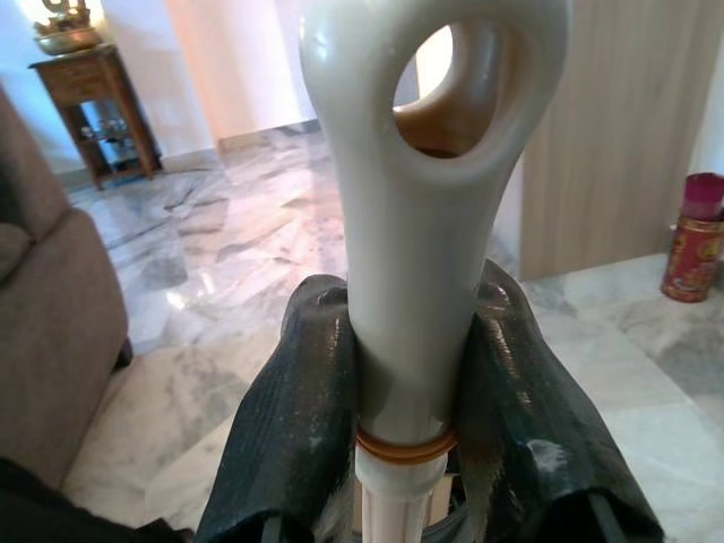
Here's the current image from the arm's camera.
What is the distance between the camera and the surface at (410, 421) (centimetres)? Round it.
8
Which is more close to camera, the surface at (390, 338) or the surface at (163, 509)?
surface at (390, 338)
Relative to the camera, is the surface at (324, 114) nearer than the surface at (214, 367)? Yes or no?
yes
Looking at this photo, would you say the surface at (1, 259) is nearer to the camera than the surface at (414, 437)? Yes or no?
no
